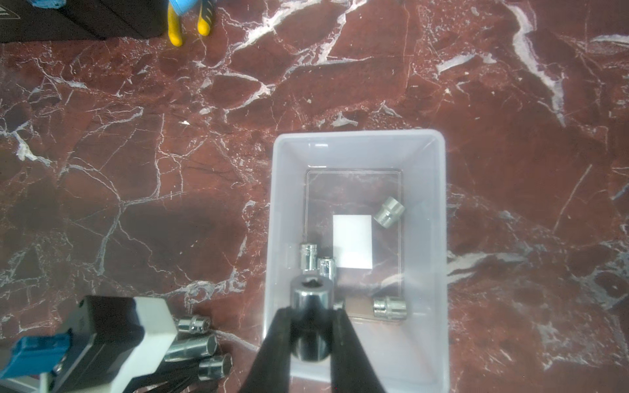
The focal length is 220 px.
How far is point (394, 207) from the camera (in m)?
0.187
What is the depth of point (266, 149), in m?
0.235
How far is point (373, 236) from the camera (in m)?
0.204
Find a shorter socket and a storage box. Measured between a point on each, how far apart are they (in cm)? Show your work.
Shorter socket: at (390, 306), depth ≈ 18.4 cm
Storage box: at (337, 172), depth ≈ 21.6 cm
Gap in the image plane ≈ 11.4 cm
Depth gap = 21.6 - 18.4 = 3.2 cm
Straight-line distance = √(gap in the image plane² + depth gap²) = √(11.4² + 3.2²) = 11.8 cm
